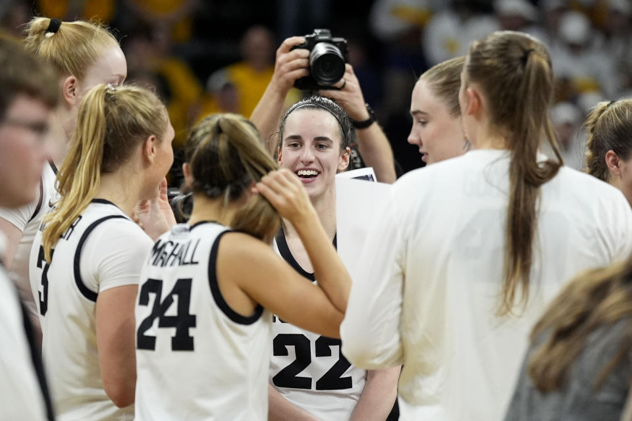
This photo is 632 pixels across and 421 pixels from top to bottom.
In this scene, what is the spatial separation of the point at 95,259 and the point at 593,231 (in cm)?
133

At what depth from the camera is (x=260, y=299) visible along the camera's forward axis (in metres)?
3.87

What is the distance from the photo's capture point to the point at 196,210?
4102 mm

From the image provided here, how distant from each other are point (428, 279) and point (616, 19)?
13613mm

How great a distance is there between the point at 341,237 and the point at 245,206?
34.2 inches

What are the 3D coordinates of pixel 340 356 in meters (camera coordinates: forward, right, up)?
(5.18, 0.08, -0.46)

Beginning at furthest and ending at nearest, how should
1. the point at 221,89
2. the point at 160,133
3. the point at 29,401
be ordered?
the point at 221,89 → the point at 160,133 → the point at 29,401

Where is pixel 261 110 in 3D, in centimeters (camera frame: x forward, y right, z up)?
(596, -20, 36)

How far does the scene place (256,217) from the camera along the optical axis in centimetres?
394

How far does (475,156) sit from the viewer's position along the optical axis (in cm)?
375

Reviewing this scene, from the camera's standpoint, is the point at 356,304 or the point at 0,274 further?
the point at 356,304

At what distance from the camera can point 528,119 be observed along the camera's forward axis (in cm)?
368

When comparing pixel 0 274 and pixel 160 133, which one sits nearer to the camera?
pixel 0 274

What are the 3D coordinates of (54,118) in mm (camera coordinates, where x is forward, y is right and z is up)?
(3695, -587, 206)

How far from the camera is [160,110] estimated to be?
4.69 m

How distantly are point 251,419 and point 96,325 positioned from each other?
652mm

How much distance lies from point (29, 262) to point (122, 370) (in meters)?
0.97

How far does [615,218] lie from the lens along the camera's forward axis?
3754 millimetres

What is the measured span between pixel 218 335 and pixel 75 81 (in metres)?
2.21

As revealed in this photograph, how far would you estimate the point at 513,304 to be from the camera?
11.9 ft

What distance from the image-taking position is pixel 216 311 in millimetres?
3789

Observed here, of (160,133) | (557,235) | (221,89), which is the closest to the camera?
(557,235)

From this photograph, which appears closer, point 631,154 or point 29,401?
point 29,401
